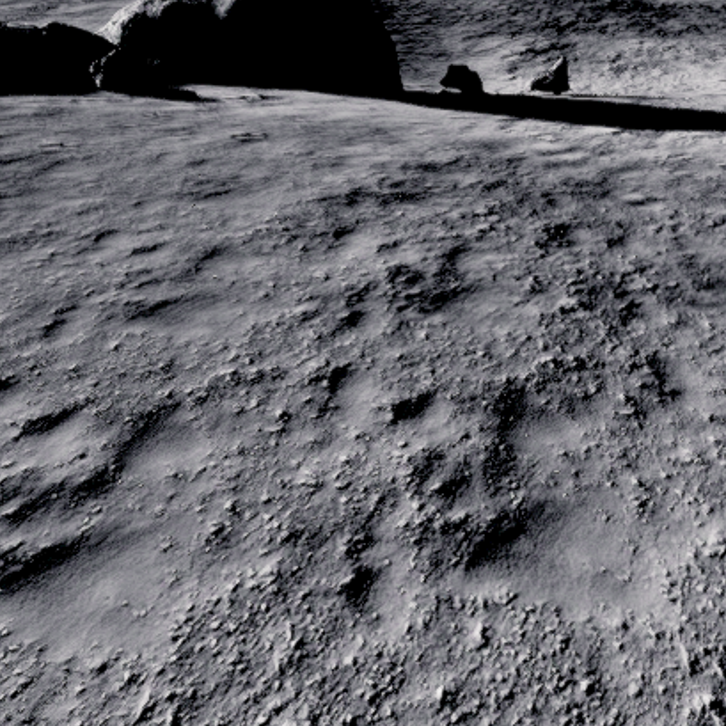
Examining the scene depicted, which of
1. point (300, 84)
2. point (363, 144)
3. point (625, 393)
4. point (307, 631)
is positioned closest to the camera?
point (307, 631)

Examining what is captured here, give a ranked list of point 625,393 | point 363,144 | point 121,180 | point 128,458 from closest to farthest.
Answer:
1. point 128,458
2. point 625,393
3. point 121,180
4. point 363,144

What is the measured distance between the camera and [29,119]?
15583mm

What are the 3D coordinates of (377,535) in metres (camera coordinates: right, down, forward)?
(0.15, 1.60, 5.36)

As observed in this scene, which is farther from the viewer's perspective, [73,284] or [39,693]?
[73,284]

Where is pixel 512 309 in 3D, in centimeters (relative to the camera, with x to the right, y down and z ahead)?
(223, -80, 824)

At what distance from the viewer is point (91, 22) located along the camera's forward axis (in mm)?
52738

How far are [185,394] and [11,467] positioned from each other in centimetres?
184

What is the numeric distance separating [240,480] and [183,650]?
171 cm

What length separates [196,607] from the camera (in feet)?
16.1

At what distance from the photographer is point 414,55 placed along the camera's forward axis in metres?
49.8

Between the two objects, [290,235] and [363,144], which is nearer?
[290,235]

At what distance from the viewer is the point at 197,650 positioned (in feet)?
15.1

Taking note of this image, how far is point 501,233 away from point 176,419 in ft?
21.8

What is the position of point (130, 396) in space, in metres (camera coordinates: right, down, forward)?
(-2.73, 0.39, 7.01)

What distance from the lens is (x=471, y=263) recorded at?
30.7ft

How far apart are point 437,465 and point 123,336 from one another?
4.70 metres

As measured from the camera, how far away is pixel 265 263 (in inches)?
372

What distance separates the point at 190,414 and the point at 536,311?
16.2 feet

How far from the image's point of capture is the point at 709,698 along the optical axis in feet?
13.4

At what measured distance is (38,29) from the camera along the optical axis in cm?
2293

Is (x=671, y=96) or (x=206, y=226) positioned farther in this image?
(x=671, y=96)

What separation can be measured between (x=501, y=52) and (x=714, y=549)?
56.8 meters
